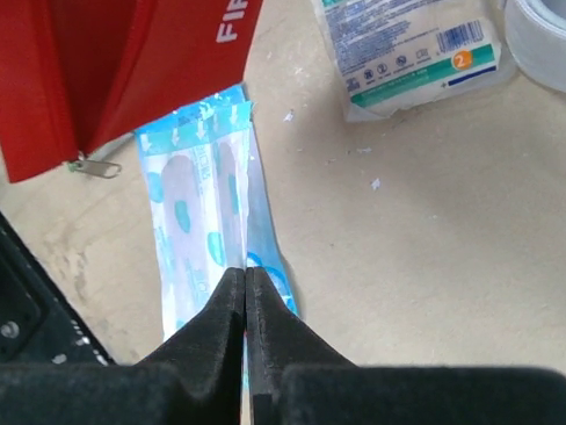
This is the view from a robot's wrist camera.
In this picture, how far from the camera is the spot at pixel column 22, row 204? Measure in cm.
~41.3 cm

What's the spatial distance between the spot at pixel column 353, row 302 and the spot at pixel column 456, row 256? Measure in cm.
~6.7 cm

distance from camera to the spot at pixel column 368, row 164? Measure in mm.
~311 mm

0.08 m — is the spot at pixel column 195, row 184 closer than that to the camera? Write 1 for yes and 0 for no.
0

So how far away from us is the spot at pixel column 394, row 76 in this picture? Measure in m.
~0.291 m

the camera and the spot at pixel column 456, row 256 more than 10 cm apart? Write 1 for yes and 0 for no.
1

